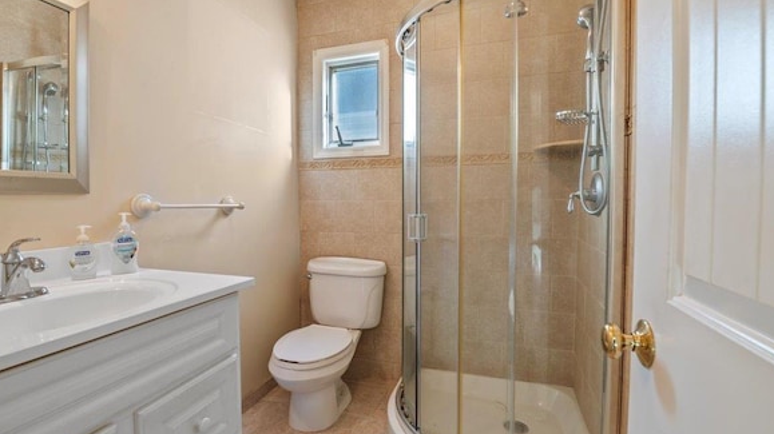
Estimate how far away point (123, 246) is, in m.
1.271
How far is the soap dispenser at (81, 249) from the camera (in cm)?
116.6
